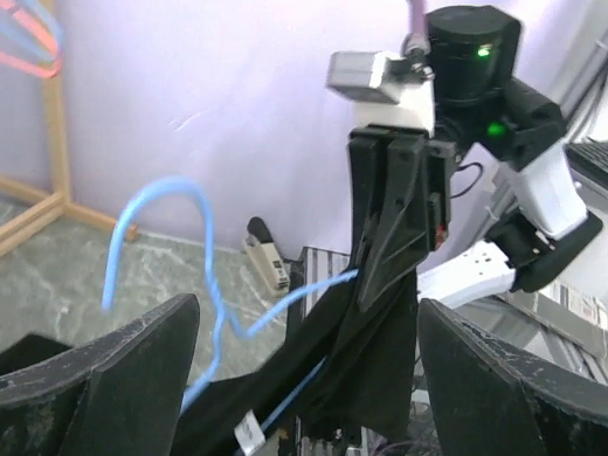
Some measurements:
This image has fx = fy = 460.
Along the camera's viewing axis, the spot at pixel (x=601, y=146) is 65.9 cm out.
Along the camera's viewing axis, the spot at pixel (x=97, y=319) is 64.4 cm out.
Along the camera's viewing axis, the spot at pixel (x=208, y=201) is 82.5 cm out.
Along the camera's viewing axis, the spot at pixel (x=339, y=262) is 88.2 cm out.
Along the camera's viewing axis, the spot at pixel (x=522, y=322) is 92.9 cm out.
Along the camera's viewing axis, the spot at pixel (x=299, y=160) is 77.6 cm out.
